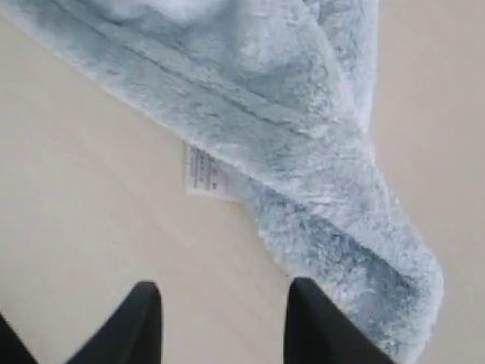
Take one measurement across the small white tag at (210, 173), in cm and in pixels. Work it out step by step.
True span ≈ 1.5 cm
Edges: (206, 195), (213, 158)
Span in the image = √((213 − 206)² + (195 − 158)²) = 38 px
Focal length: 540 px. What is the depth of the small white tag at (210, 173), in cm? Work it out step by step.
Distance = focal length × true span ÷ span in the image = 540 × 1.5 ÷ 38 = 21.3 cm
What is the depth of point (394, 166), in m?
0.185
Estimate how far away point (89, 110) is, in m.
0.227
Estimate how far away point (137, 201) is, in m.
0.223
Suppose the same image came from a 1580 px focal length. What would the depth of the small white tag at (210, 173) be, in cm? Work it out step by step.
Distance = focal length × true span ÷ span in the image = 1580 × 1.5 ÷ 38 = 62.4 cm
